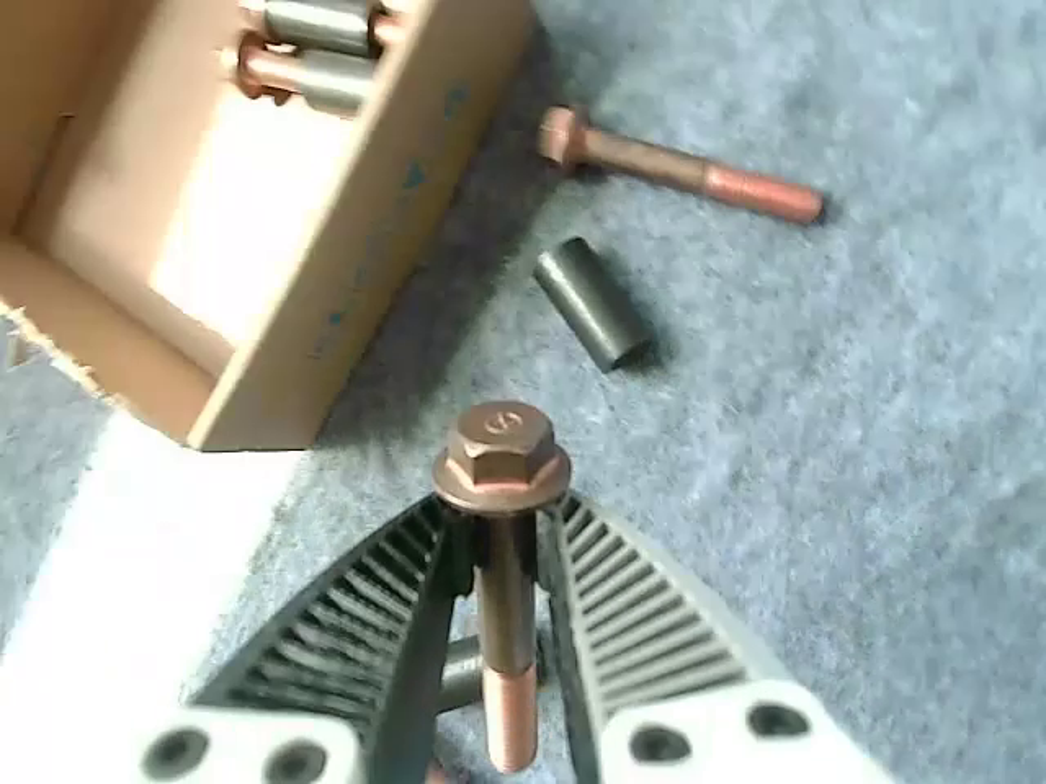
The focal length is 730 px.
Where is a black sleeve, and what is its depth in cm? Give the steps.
Location: (594, 302)
Opposite edges: (566, 323), (619, 284)
Size in the image = sqrt((619 - 566)^2 + (323 - 284)^2) = 66 px
Actual size ≈ 1.8 cm
Distance = focal length * actual size / size in the image = 730 * 1.8 / 66 = 19.9 cm
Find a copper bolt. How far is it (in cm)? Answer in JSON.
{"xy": [502, 464], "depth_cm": 11.0}
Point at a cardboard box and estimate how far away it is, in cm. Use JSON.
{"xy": [376, 245], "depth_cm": 20.7}
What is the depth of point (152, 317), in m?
0.26
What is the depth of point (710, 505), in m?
0.20
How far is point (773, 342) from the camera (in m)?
0.20
